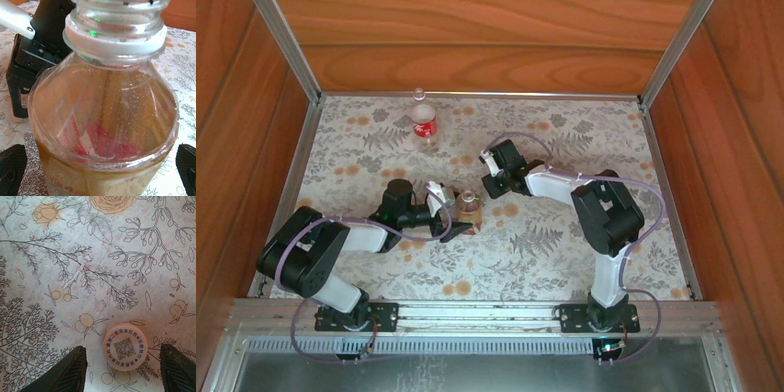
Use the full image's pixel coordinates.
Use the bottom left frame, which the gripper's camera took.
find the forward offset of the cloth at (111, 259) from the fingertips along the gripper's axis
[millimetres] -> 54 millimetres.
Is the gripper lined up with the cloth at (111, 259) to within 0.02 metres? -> No.
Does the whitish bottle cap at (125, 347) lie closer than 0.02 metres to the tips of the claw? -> Yes.
